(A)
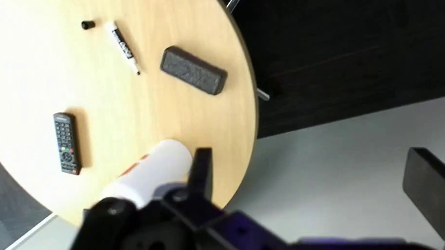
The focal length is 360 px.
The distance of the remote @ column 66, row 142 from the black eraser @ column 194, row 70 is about 393 mm.
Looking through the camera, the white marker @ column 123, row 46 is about 730 mm away.
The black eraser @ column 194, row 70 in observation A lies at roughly 677 mm from the camera.
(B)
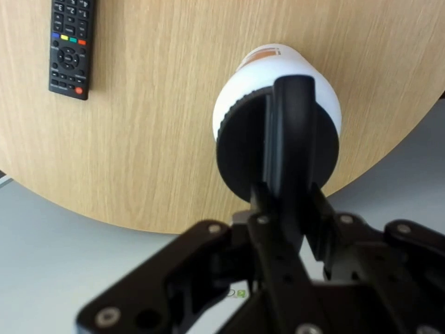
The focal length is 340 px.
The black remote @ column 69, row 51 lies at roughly 410 mm from the camera.
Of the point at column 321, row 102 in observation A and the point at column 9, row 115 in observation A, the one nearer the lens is the point at column 9, row 115 in observation A.
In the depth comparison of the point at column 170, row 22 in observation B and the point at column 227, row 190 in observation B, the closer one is the point at column 170, row 22 in observation B.
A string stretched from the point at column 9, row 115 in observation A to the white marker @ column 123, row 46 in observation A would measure 387 mm.
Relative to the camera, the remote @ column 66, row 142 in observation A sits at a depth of 863 mm.
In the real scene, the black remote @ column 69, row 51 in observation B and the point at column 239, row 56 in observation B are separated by 205 mm, point to point.
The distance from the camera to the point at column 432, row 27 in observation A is 1212 mm.
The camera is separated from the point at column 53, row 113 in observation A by 856 mm.
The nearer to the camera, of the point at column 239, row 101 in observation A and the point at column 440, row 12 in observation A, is the point at column 239, row 101 in observation A.
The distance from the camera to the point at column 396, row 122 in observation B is 427 mm.
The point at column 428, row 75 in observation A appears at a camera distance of 1267 mm.
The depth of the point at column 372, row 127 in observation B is 434 mm.
